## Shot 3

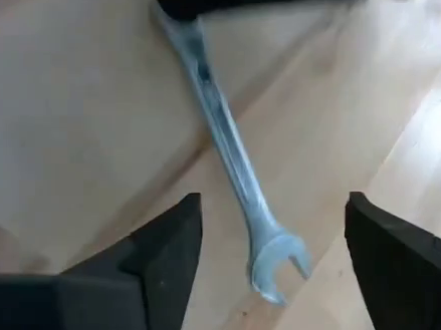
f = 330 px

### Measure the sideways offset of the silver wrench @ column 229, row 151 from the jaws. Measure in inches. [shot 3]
0.7 to the left

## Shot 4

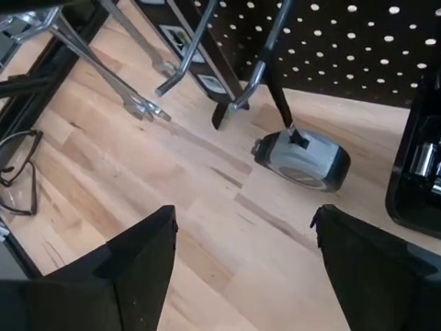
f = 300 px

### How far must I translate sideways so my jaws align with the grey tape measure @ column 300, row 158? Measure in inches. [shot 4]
1.8 to the right

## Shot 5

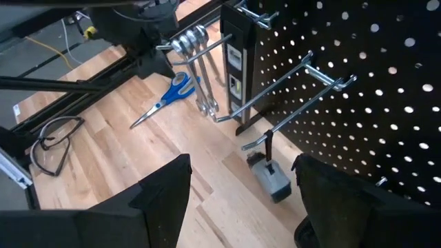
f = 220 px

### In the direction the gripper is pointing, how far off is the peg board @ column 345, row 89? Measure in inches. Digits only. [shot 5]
5.0

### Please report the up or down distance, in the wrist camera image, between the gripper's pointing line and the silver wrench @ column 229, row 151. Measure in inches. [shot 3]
0.2 up

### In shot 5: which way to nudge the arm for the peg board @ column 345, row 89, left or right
right

